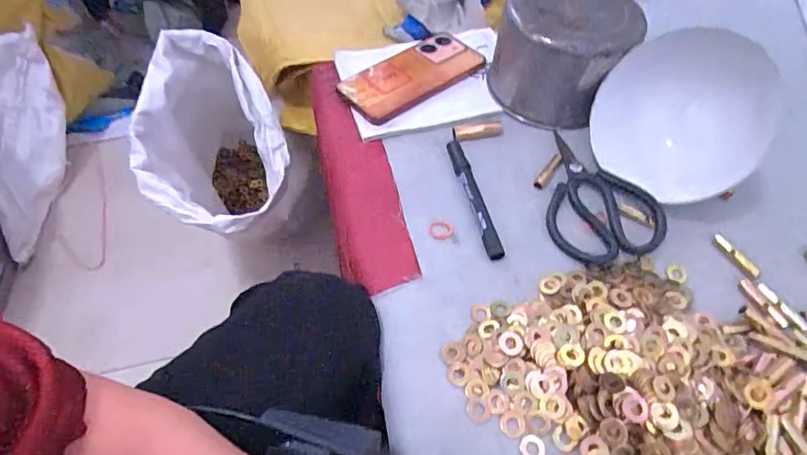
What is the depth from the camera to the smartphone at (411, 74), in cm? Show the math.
Opposite edges: (352, 107), (471, 47)
Actual size parallel to the image plane: about 15.0 cm
Size in the image = sqrt((471 - 352)^2 + (107 - 47)^2) = 133 px
Focal length: about 490 px
Distance = focal length * actual size / size in the image = 490 * 15.0 / 133 = 55.3 cm
